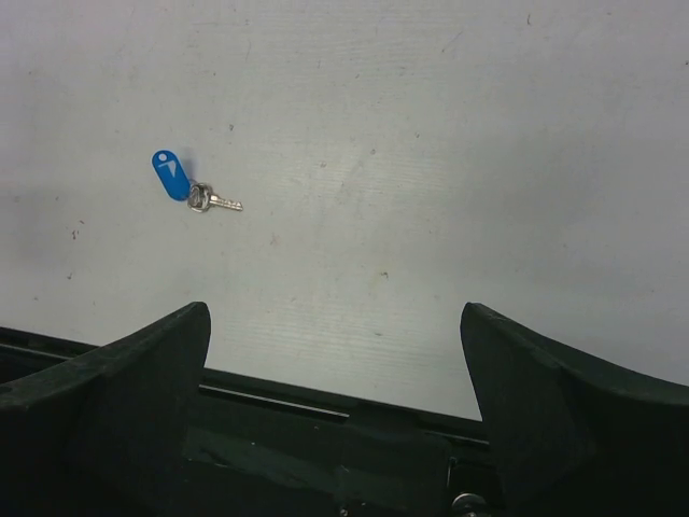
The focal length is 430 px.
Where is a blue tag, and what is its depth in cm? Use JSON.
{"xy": [166, 164], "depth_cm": 36.8}
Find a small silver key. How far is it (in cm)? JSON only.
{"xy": [201, 198], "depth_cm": 38.7}
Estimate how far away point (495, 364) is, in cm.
11.6
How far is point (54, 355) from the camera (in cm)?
43.8
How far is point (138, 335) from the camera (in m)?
0.108
